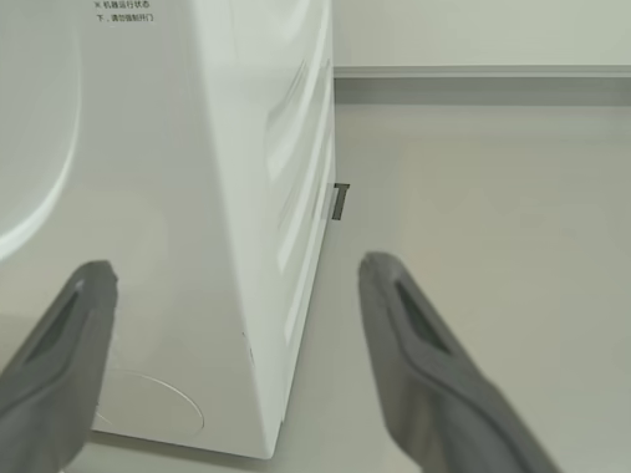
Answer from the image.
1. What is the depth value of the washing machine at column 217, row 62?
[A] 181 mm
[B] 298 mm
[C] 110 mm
B
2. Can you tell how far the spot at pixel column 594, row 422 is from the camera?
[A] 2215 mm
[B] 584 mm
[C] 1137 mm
B
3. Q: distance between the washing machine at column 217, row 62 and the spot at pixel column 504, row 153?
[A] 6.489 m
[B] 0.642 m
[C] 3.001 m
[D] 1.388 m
B
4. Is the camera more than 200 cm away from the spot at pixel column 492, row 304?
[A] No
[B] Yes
A
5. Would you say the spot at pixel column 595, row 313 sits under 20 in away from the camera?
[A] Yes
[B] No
B
